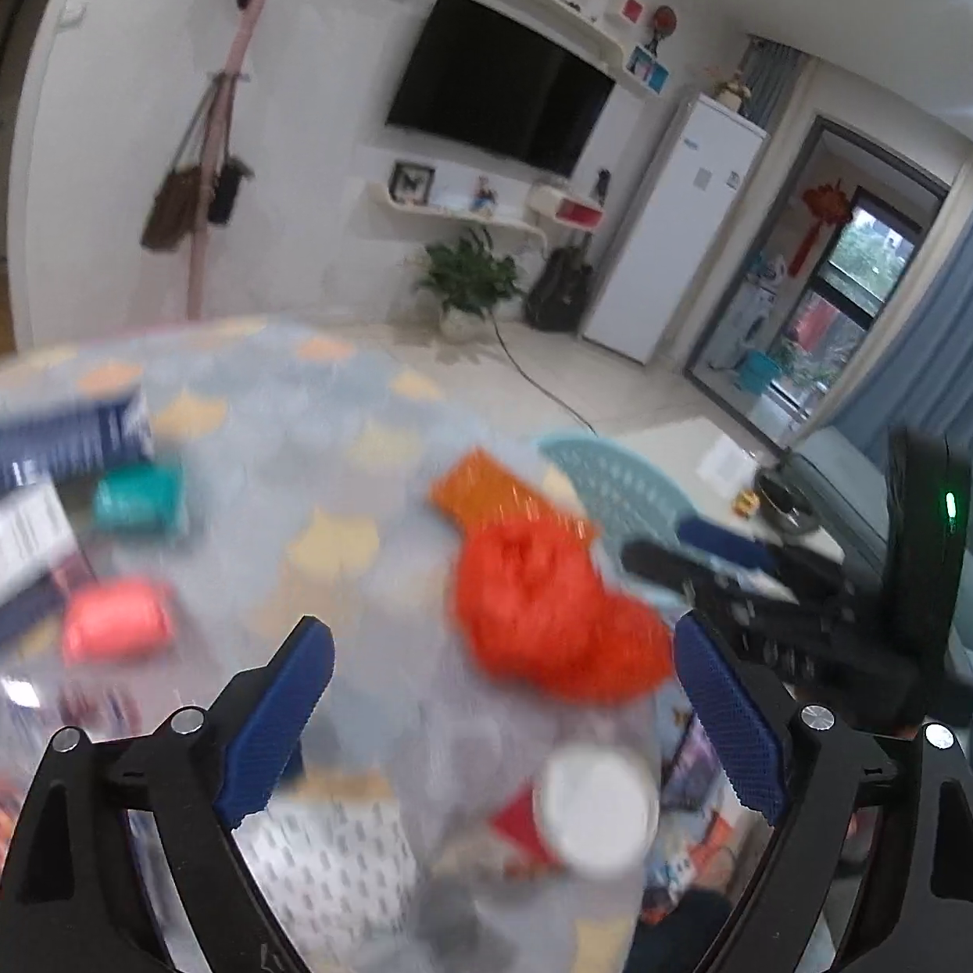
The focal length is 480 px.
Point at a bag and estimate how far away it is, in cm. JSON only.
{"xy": [545, 609], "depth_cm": 23.0}
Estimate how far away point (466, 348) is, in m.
2.137
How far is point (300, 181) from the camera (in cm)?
133.8
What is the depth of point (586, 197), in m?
2.220
